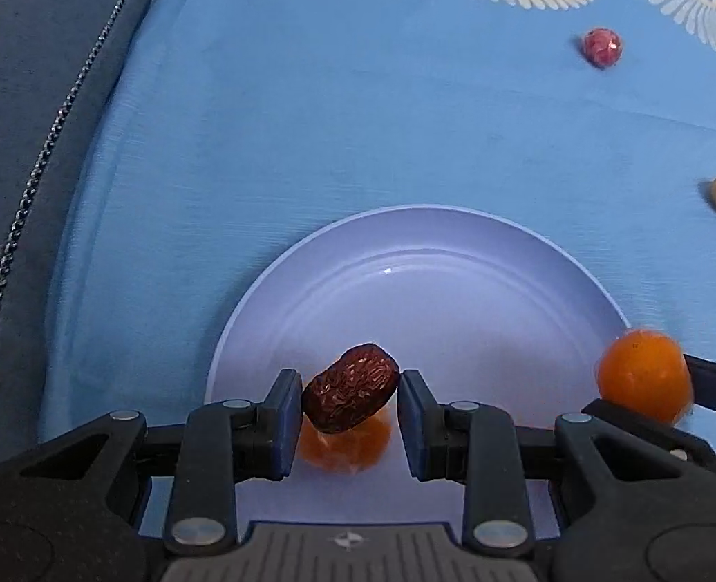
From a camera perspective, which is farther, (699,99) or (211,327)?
(699,99)

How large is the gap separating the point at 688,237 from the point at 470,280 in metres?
0.168

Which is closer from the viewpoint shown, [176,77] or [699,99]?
[176,77]

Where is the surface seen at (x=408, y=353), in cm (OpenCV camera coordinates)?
(2.2, 2.8, 22.6)

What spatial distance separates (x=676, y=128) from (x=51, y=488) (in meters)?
0.419

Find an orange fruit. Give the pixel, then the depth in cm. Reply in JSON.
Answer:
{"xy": [347, 446], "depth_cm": 18.0}

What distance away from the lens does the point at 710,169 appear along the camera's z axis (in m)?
0.311

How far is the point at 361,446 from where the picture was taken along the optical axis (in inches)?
7.15

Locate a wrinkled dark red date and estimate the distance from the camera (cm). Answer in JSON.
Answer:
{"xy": [351, 387], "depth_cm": 14.6}

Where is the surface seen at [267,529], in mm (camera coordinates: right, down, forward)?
(-12, 32, 63)

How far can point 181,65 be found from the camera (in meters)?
0.291

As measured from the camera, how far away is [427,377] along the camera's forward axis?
222 millimetres

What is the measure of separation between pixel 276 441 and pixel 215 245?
0.522ft

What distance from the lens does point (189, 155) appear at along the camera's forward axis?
26.2 cm

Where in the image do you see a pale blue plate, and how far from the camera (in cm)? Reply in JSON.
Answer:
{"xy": [437, 280], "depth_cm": 24.0}

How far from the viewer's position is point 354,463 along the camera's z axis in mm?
183

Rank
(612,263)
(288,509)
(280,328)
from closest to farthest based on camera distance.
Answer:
(288,509), (280,328), (612,263)

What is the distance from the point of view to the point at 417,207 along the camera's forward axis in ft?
0.771

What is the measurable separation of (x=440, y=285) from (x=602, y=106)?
20.5 centimetres

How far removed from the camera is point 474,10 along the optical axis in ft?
1.163
